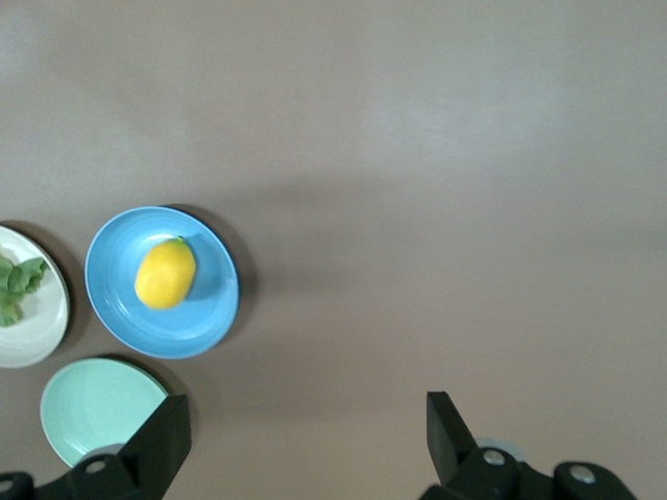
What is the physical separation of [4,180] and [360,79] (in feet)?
1.58

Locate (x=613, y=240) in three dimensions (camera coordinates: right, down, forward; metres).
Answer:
(0.326, -0.014, 0.470)

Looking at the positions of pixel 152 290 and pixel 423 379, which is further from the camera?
pixel 423 379

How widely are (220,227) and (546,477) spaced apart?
1.528 ft

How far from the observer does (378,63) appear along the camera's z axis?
0.45 m

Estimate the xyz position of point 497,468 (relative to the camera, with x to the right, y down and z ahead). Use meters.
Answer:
(0.040, 0.054, 0.100)

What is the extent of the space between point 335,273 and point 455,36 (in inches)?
11.97

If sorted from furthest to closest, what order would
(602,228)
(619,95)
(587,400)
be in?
(587,400) > (602,228) > (619,95)

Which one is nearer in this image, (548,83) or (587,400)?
(548,83)

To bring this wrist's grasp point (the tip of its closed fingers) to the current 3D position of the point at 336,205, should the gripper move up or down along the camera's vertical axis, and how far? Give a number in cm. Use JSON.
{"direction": "up", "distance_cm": 11.6}

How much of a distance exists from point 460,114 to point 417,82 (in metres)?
0.06

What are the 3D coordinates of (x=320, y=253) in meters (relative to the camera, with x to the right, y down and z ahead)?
(-0.020, 0.002, 0.508)

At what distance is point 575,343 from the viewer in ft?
1.65

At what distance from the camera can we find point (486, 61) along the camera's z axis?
44.1cm

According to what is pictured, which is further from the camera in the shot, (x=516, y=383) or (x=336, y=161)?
(x=516, y=383)

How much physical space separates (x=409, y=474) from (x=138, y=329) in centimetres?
42.6

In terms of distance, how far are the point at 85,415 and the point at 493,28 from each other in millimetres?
733

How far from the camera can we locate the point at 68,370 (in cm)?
55.6

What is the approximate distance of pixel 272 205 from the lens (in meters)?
0.50

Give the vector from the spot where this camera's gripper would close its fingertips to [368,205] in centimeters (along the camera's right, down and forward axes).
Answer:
(5.0, -11.5, 32.6)

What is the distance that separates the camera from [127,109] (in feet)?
1.61

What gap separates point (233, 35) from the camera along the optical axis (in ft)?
1.51

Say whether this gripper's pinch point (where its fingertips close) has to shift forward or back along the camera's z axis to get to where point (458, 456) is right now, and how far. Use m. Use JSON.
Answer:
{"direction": "back", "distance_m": 0.050}

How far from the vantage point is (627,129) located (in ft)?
1.45

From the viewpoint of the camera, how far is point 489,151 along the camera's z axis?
0.46 m

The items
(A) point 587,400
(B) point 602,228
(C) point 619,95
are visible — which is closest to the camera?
(C) point 619,95

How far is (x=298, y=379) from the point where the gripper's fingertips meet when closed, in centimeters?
40.6
